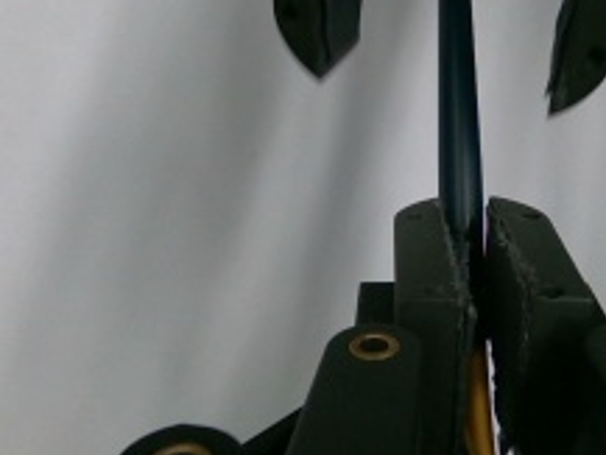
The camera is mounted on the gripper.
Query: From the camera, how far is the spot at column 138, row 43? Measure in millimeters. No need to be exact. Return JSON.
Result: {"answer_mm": 229}
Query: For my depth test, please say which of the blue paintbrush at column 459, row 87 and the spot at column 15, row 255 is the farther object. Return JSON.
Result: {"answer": "spot at column 15, row 255"}
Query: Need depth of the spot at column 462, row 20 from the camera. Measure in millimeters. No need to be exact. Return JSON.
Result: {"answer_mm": 91}
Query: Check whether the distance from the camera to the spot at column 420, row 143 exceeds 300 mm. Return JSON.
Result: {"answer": false}
